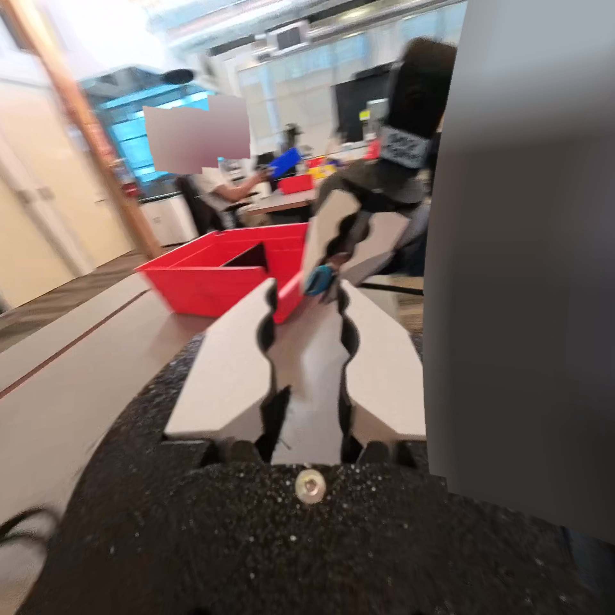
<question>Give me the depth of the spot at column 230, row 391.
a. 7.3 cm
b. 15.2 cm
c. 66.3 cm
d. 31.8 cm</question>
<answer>a</answer>
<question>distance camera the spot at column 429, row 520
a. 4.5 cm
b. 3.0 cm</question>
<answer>a</answer>
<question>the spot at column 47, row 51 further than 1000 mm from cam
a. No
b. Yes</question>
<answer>b</answer>
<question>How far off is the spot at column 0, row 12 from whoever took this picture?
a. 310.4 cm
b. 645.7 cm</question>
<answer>a</answer>
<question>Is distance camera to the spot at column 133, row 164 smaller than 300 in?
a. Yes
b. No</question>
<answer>a</answer>
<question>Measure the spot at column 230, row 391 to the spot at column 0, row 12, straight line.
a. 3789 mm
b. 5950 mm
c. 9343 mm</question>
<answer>b</answer>
